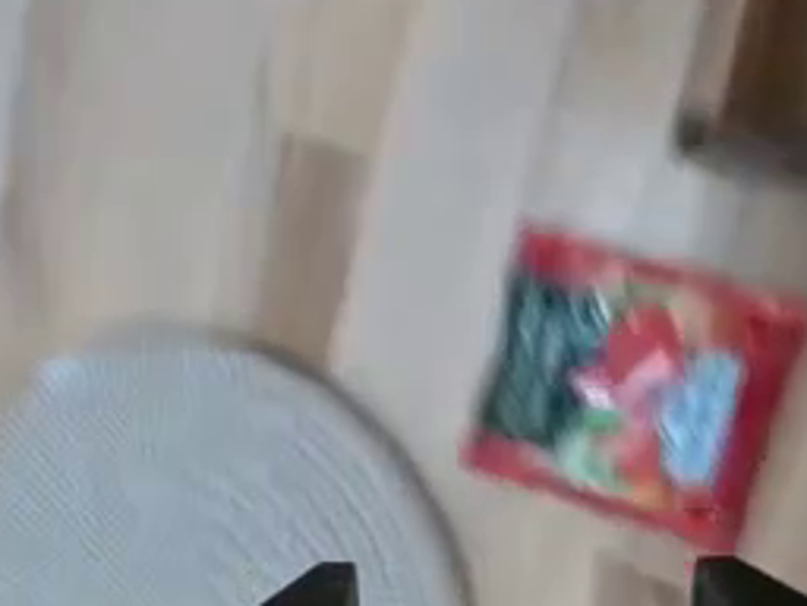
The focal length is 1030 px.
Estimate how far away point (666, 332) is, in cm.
25.2
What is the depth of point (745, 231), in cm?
24.4
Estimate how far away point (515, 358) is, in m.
0.270
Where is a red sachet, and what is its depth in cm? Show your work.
Position in the image: (644, 424)
Edges: (498, 348), (766, 431)
Size in the image = √((766 − 498)² + (431 − 348)²) = 281 px
True size ≈ 7.1 cm
Depth = focal length × true size ÷ size in the image = 1030 × 7.1 ÷ 281 = 26.0 cm
